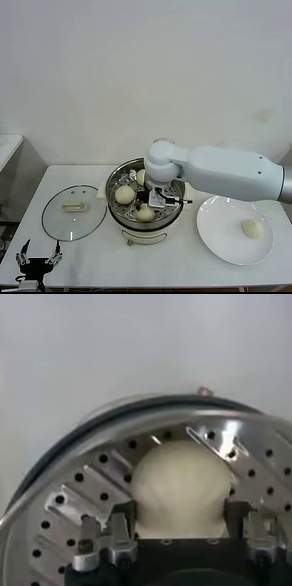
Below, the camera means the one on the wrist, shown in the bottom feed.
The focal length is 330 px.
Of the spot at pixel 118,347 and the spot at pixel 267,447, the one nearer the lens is the spot at pixel 267,447.
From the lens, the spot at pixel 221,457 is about 0.265 metres away.
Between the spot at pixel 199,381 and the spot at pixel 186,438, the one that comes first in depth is the spot at pixel 186,438.
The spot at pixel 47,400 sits 0.382 metres from the camera.
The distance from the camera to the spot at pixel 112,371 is 0.385 metres.
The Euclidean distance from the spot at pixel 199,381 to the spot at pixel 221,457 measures 0.159 metres.
